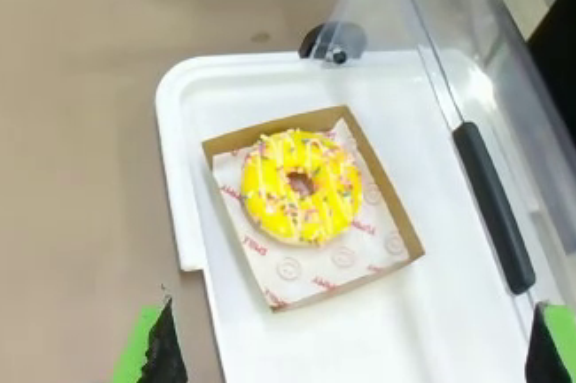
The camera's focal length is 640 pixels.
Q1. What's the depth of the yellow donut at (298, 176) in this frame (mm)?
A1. 486

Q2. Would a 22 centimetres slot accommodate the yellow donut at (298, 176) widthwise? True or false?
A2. true

